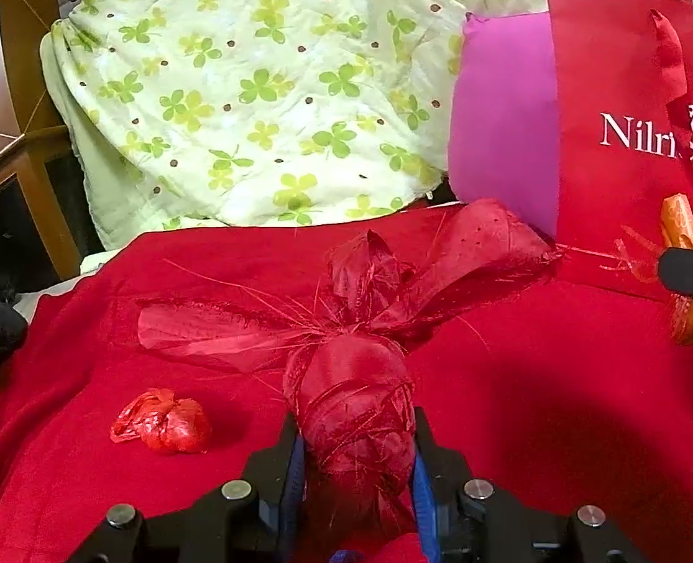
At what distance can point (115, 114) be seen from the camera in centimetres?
75.4

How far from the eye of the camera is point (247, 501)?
69 mm

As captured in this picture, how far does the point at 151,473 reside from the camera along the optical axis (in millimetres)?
285

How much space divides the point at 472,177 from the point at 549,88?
0.23 m

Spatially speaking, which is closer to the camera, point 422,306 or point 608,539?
point 608,539

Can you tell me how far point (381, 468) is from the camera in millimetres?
92

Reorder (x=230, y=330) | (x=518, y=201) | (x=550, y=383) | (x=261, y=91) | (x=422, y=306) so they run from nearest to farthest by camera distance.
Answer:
(x=422, y=306) → (x=230, y=330) → (x=550, y=383) → (x=518, y=201) → (x=261, y=91)

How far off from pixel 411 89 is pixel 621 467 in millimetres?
845

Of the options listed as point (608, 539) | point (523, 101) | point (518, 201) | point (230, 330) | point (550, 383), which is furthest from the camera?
point (518, 201)

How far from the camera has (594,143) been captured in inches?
12.33

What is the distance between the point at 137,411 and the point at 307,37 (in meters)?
0.91

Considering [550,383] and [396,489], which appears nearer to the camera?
[396,489]

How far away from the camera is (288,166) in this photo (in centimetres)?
84.1

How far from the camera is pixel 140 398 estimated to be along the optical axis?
13.05 inches

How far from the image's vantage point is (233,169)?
0.81m

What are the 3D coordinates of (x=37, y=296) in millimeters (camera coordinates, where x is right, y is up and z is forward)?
(-746, -12, 699)

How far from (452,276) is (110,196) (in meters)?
1.06

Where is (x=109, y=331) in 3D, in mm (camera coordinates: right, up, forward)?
(-366, -69, 504)

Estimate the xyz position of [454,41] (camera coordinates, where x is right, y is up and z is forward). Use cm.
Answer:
(21.6, 49.8, 64.7)

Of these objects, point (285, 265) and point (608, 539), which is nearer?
point (608, 539)

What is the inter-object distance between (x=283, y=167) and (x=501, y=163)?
1.613ft

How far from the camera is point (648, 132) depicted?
27.0 centimetres

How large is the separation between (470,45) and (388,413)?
0.68m
